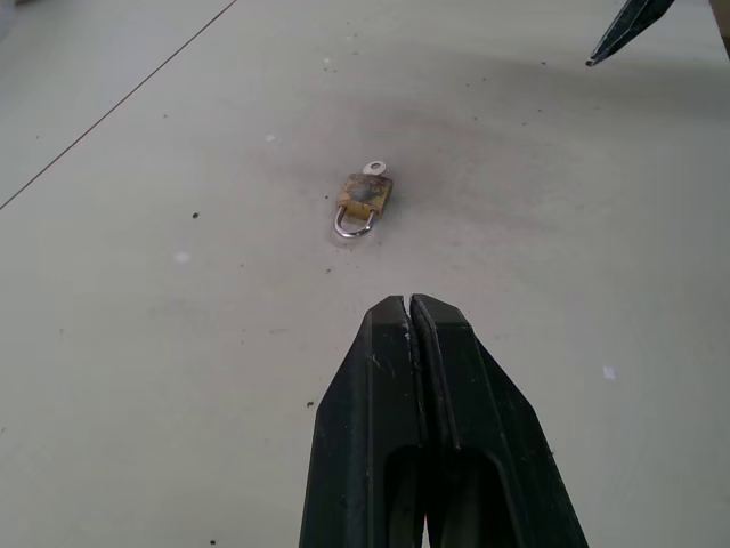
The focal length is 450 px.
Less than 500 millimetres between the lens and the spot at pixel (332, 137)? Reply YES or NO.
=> YES.
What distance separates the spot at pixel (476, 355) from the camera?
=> About 71 millimetres.
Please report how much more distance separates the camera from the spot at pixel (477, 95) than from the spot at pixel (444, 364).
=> It's 223 millimetres deeper.
